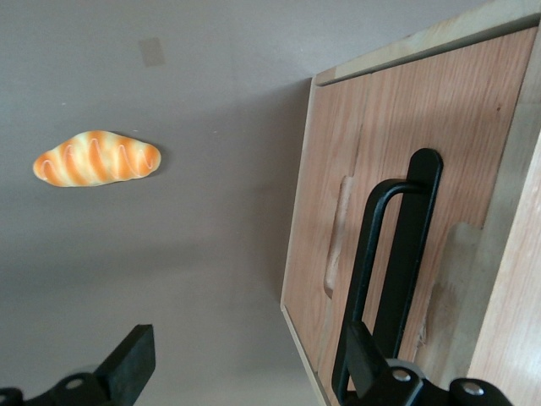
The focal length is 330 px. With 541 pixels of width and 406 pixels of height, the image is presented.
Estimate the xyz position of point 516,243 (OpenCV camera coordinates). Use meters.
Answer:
(0.107, 0.016, 0.144)

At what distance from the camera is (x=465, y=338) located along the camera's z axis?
0.161 metres

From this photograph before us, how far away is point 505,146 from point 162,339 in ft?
1.568

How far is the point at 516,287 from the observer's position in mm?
151

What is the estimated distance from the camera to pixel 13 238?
40.3cm

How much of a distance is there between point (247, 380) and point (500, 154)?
0.503m

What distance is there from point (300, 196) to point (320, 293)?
143 millimetres

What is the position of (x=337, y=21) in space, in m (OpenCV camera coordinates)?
(0.082, -0.237, 0.413)

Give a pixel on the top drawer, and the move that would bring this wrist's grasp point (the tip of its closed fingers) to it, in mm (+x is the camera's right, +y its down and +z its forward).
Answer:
[380,187], offset (78, -65, 36)

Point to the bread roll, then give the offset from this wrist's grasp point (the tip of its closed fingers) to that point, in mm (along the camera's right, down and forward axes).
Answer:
(98, 159), offset (-185, -107, 203)

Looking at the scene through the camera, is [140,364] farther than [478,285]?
No

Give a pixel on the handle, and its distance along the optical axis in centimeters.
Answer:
(393, 279), 22.2 centimeters

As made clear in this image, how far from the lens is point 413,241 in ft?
0.670

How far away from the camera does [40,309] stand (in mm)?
431

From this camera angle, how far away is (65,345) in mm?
451

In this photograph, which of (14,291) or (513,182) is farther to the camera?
(14,291)

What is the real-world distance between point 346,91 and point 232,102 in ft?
0.505

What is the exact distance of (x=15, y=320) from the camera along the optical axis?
429 millimetres

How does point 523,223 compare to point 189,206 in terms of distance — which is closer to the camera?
point 523,223

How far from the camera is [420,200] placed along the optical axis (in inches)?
7.88
